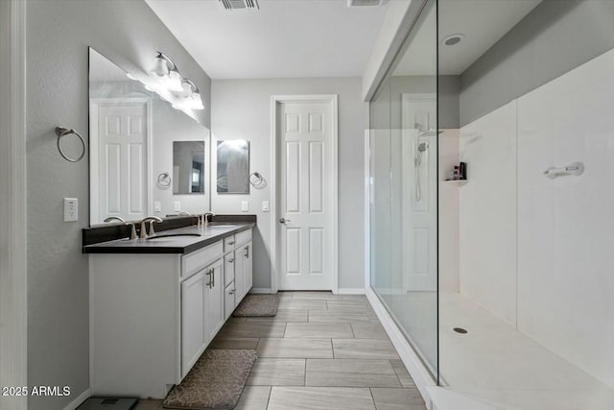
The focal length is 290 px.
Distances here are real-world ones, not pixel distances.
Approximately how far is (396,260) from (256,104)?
246 centimetres

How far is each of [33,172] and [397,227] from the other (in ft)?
7.35

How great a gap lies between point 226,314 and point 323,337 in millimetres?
815

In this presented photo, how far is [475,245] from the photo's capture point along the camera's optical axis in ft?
10.1

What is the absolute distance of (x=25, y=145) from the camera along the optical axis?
1281 millimetres

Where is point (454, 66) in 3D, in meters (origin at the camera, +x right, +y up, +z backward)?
(1.49, 1.39, -2.96)

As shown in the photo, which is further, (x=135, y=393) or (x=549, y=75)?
(x=549, y=75)

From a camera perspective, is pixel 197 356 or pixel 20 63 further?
pixel 197 356

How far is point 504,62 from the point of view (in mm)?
2660

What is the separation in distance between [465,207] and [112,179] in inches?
130

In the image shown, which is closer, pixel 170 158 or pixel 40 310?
pixel 40 310

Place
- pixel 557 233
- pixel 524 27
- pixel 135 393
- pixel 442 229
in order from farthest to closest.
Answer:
1. pixel 442 229
2. pixel 524 27
3. pixel 557 233
4. pixel 135 393

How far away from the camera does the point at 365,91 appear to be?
3336 mm

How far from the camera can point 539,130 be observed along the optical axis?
217 cm

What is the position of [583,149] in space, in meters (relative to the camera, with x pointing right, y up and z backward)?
(1.69, 0.34, -1.80)

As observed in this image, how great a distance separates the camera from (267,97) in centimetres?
358

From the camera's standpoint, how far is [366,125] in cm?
350

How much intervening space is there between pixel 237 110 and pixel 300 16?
1.47 metres

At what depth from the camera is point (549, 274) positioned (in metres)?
2.08

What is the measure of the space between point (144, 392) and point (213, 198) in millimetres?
2271

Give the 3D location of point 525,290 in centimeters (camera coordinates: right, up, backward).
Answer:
(174, -68, -234)

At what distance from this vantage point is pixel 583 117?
1786 millimetres

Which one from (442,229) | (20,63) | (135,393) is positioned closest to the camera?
(20,63)
